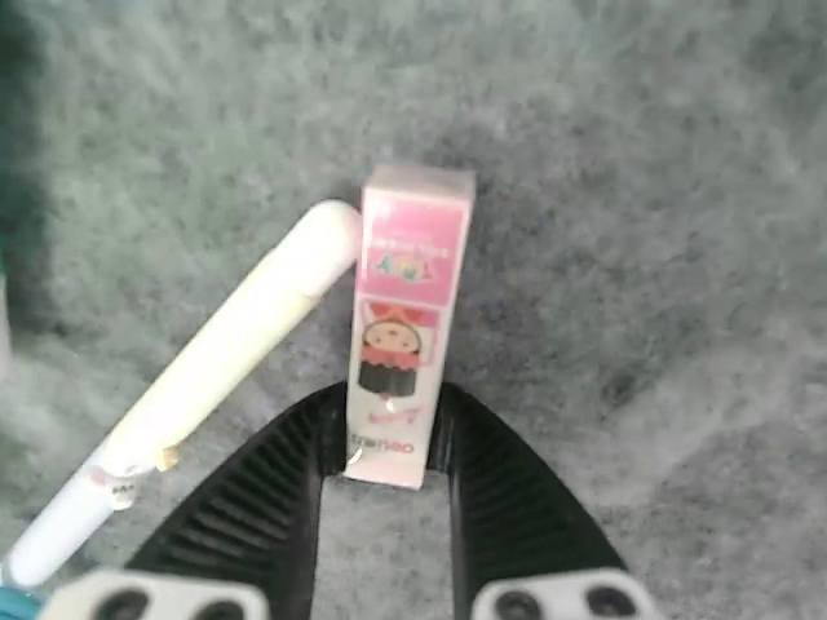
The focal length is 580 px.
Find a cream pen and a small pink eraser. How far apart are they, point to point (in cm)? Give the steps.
Cream pen: pixel (212, 382), depth ≈ 10.9 cm
Small pink eraser: pixel (405, 323), depth ≈ 9.5 cm
Gap in the image plane ≈ 3.8 cm
Depth gap = 10.9 - 9.5 = 1.4 cm
Straight-line distance = √(gap in the image plane² + depth gap²) = √(3.8² + 1.4²) = 4.0 cm
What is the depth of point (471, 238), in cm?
10.1
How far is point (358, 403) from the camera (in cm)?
10.8
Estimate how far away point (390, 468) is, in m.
0.116
